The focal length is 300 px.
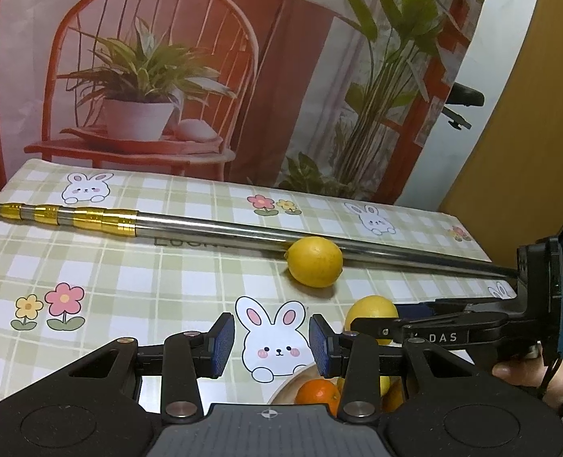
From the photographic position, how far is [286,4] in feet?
1.438

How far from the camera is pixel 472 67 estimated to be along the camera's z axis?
92.4cm

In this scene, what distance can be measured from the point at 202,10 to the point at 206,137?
261 mm

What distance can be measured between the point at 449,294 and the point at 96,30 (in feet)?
2.378

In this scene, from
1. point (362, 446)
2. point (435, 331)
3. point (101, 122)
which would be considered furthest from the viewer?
point (101, 122)

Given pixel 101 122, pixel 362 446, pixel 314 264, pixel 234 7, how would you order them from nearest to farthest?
1. pixel 362 446
2. pixel 314 264
3. pixel 234 7
4. pixel 101 122

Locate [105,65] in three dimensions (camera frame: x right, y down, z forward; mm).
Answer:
(-306, -297, 413)

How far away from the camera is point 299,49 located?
508 millimetres

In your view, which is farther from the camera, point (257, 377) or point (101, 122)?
point (101, 122)

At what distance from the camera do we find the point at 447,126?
0.988 m

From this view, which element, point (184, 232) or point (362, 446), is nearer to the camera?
point (362, 446)

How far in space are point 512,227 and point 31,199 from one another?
0.929 meters

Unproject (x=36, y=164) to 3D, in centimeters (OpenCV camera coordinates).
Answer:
(-39.0, -11.2, 35.9)

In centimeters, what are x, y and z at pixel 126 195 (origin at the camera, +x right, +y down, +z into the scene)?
(-20.5, -4.6, 36.2)

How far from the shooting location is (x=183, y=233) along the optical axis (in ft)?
1.037

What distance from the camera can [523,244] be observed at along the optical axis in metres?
0.560

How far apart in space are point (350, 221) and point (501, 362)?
32.8cm

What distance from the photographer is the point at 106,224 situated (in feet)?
0.948

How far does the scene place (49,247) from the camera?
0.256 m

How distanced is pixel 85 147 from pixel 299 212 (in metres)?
0.443

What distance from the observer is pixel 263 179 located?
69.1cm

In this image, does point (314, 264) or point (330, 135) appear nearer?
point (314, 264)

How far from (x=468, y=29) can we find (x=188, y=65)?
2.214 feet
